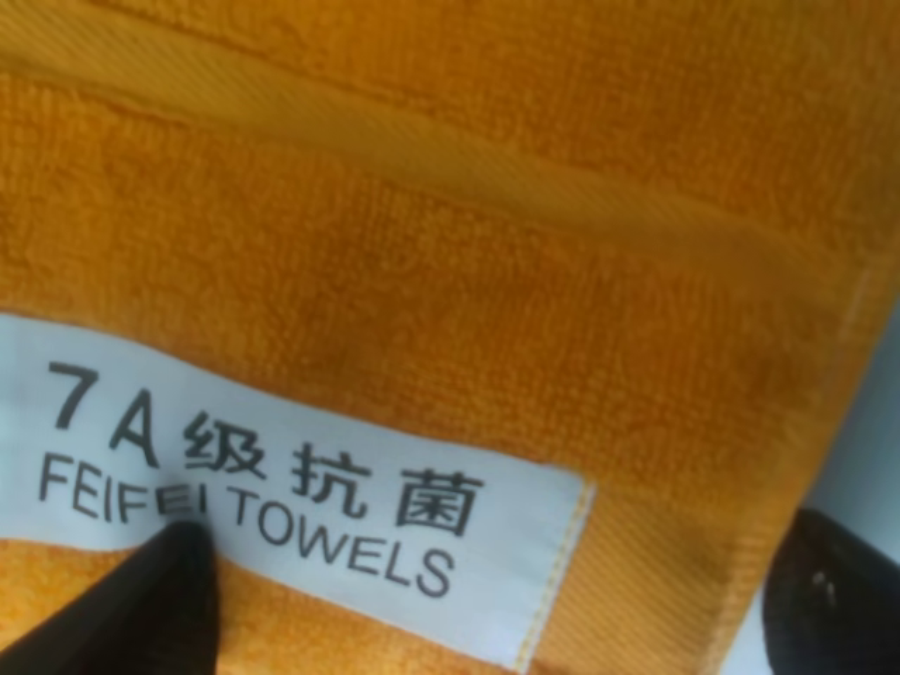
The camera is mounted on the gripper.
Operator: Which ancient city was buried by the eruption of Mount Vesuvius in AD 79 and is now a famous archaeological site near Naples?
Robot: Pompeii
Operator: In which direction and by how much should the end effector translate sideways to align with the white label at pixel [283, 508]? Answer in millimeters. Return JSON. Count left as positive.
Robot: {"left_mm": 24}
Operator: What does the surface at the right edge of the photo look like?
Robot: Plain, pale grey-blue
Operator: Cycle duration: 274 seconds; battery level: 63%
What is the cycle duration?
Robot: 274 seconds
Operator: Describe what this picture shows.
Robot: A close-up of an orange-brown towel with a white label printed in Chinese and English, with two dark gripper fingertips at the lower edges.
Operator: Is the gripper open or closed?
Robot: Open
